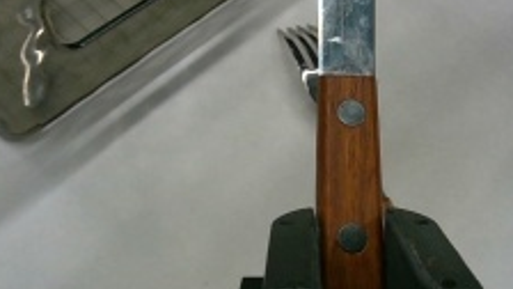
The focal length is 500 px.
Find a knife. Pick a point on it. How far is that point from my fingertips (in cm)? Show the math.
Where the fingertips would meet: at (351, 249), depth ≈ 11.4 cm
Knife: at (351, 205), depth ≈ 8.9 cm
Ahead = object depth - fingertip depth = 8.9 - 11.4 = -2.5 cm
Right of the fingertips ≈ -0.2 cm
Down from the fingertips ≈ -0.9 cm
Straight-line distance = sqrt(ahead^2 + right^2 + down^2) = sqrt((-2.5)^2 + (-0.2)^2 + (-0.9)^2) = 2.7 cm
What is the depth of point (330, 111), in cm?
9.3
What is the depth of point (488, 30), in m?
0.274
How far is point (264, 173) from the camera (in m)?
0.219
